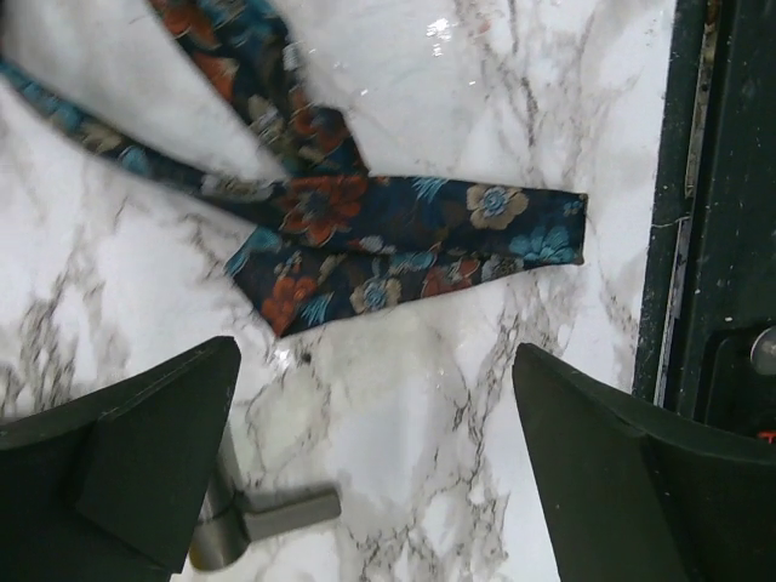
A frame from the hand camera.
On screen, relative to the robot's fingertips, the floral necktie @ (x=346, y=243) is higher.
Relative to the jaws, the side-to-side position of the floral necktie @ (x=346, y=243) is 12mm to the left.
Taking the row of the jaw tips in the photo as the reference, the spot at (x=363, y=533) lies below it.
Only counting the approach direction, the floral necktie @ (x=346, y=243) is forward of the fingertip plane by 64mm.
